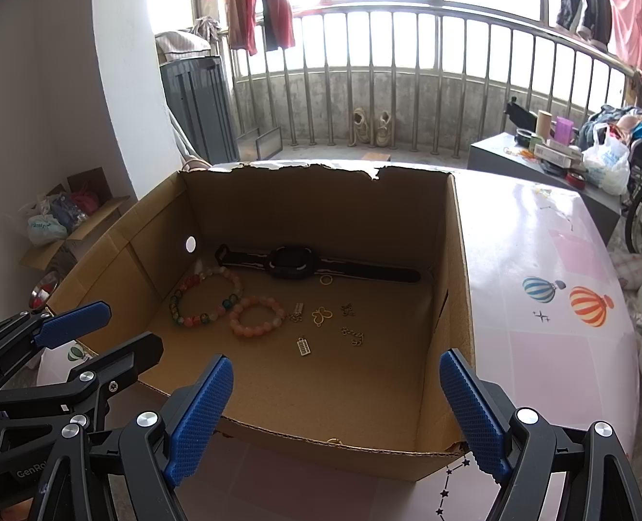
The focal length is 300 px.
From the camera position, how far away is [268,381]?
253 millimetres

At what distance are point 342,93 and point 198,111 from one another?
1012mm

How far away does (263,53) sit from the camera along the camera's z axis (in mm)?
1713

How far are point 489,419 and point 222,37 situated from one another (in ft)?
8.090

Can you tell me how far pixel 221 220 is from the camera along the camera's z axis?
0.361 metres

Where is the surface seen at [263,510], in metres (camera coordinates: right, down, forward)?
(-0.048, 0.188, 0.162)

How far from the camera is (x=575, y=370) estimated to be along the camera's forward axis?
21.3 centimetres

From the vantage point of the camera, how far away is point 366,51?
1526 mm

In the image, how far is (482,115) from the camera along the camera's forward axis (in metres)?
1.548

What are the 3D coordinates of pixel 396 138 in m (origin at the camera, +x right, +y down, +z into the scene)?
(0.508, -0.856, 1.886)

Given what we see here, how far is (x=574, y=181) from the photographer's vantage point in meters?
0.623

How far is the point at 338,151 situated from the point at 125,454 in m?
2.022

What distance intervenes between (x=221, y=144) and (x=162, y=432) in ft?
5.202

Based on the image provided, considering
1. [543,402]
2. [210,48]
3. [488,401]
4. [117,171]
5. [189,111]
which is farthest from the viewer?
[210,48]

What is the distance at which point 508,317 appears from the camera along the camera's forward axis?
0.283m

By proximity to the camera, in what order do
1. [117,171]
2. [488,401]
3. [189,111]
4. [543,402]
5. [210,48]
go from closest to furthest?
[488,401] → [543,402] → [117,171] → [189,111] → [210,48]

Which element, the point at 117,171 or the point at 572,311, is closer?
the point at 572,311

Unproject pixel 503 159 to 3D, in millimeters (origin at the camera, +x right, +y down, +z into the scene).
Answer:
(577, -337, 783)

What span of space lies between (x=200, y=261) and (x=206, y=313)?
8.9 cm

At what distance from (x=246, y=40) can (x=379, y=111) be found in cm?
102.0

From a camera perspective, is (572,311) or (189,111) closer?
(572,311)

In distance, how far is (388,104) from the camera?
5.715 feet

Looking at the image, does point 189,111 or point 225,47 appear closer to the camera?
point 189,111
